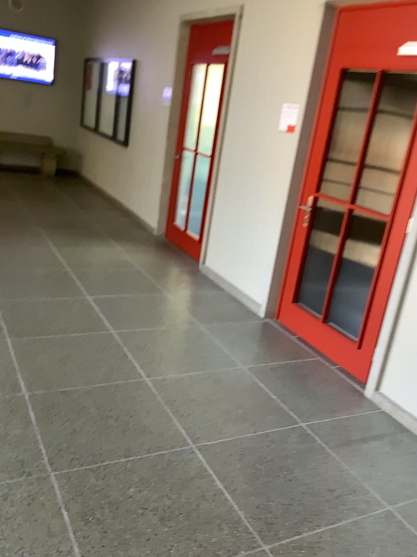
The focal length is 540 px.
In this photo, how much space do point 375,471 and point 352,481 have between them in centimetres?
17

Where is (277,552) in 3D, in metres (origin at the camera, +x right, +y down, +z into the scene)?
(0.27, 1.06, 2.08)

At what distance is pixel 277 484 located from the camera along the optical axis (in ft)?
8.07

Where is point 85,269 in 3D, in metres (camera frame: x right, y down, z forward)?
(-1.10, -0.08, 4.80)

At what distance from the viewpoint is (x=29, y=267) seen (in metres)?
4.65

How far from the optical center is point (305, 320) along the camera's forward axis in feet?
13.6

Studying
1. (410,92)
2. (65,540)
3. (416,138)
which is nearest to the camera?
(65,540)

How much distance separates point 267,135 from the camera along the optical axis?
448 centimetres

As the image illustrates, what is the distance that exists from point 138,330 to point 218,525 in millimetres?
1822

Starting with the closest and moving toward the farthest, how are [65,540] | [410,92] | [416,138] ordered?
[65,540] → [416,138] → [410,92]

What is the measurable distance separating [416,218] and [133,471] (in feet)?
6.82

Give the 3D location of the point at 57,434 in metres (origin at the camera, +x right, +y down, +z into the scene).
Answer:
(-0.72, 0.74, 2.57)

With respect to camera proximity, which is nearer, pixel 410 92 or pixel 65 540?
pixel 65 540

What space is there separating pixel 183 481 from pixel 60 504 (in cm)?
53

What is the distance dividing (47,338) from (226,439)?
56.0 inches

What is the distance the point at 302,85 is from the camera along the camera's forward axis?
398cm

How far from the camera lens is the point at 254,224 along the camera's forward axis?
4661 millimetres

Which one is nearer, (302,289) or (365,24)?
(365,24)

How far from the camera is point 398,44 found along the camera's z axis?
328cm

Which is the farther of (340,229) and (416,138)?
(340,229)

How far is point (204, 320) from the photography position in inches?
163

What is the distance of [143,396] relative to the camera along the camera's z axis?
301 cm

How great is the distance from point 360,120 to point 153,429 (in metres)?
2.54
